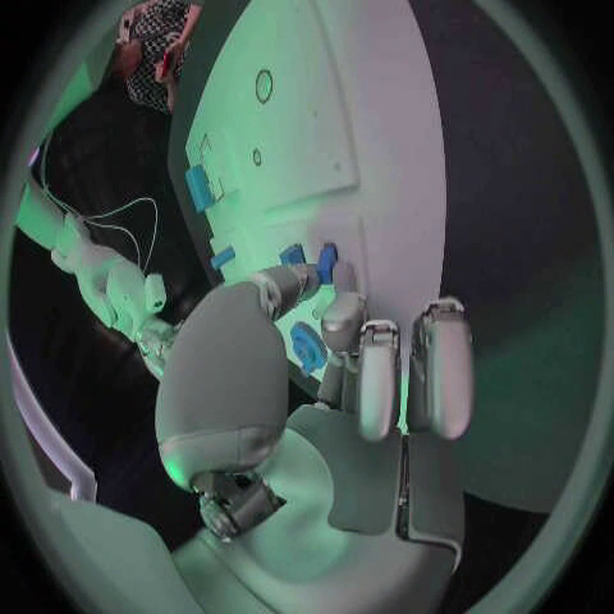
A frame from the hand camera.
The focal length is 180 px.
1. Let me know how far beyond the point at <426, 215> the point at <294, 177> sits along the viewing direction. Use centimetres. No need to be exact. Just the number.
4
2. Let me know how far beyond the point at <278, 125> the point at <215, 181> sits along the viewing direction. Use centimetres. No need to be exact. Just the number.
8
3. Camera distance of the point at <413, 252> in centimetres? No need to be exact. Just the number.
9
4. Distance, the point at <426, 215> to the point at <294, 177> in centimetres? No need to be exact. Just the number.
9
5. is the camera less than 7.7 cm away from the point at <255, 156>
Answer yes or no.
No
